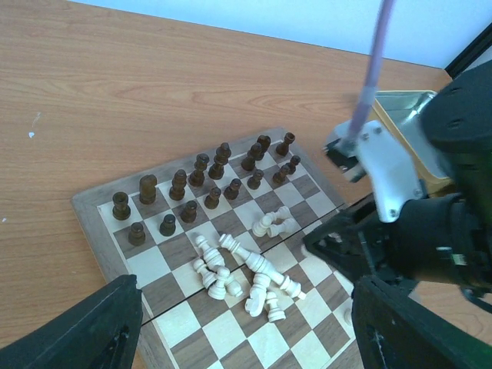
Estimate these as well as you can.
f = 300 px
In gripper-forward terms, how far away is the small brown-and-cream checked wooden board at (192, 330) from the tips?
11.2 cm
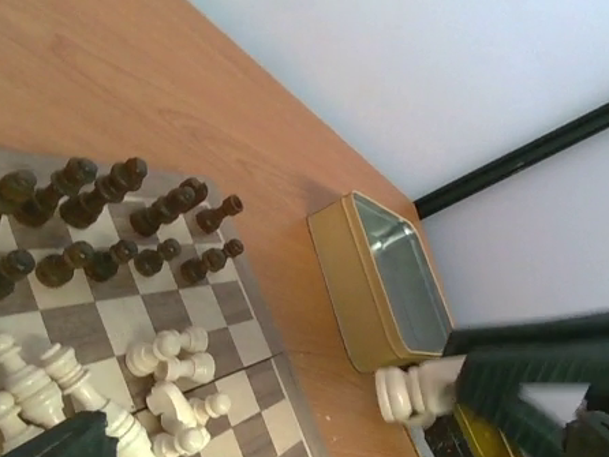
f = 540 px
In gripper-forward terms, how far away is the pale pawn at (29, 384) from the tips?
9.2 cm
